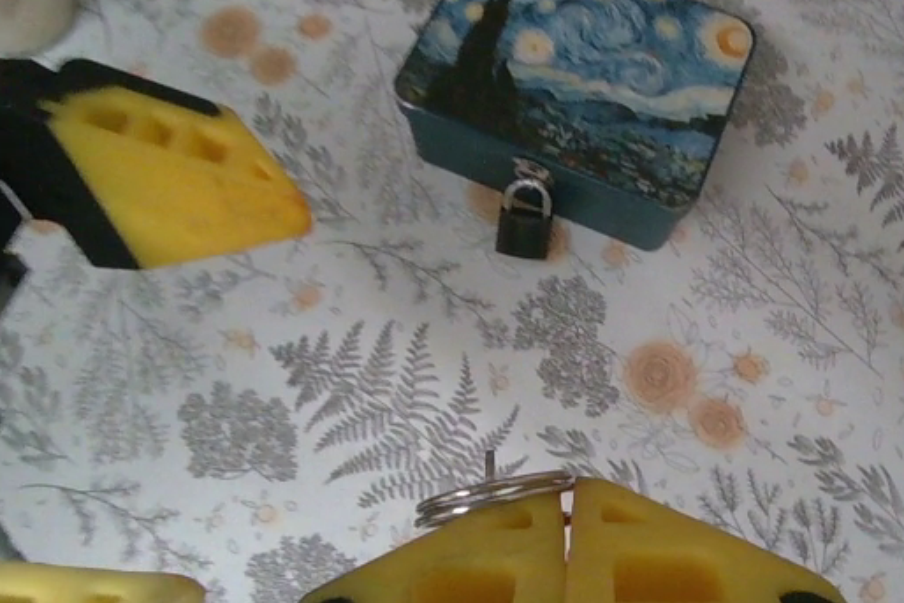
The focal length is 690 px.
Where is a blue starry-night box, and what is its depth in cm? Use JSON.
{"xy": [553, 60], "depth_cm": 37.7}
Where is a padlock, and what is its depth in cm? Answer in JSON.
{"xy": [524, 227], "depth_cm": 39.9}
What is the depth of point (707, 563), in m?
0.07
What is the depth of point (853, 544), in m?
0.38
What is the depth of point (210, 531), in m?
0.36
